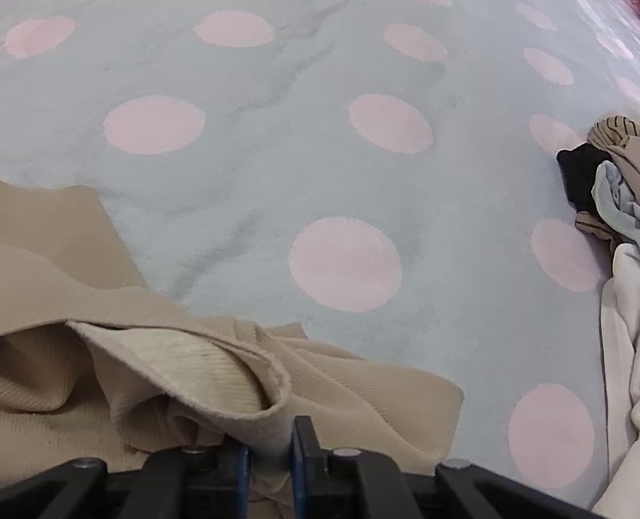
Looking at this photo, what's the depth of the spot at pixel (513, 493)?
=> Measured from the camera, the spot at pixel (513, 493) is 0.073 m away.
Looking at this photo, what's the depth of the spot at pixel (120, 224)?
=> Measured from the camera, the spot at pixel (120, 224) is 0.291 m away.
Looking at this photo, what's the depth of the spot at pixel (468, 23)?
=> Measured from the camera, the spot at pixel (468, 23) is 0.542 m away.
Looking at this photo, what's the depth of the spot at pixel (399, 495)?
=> Measured from the camera, the spot at pixel (399, 495) is 0.075 m away.
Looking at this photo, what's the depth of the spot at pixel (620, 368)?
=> Measured from the camera, the spot at pixel (620, 368) is 0.307 m away.
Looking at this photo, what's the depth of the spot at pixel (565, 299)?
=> Measured from the camera, the spot at pixel (565, 299) is 0.341 m away.
